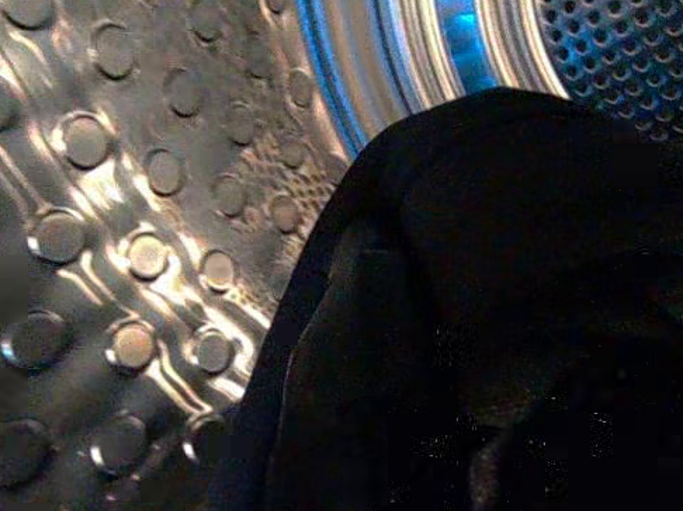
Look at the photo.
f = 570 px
how far away is the spot at (319, 452) from the camera in this shot
A rough figure will do. Write numbers in words.

Sixty-two millimetres

Can you tell if the spot at (502, 79) is closer to the camera than the spot at (118, 25)? (yes/no)

No

The spot at (678, 83) and the spot at (51, 125): which one is nearer to the camera?

The spot at (51, 125)

Depth check: is the spot at (295, 41) in front of the spot at (156, 107) from the camera's point of view? (yes/no)

No

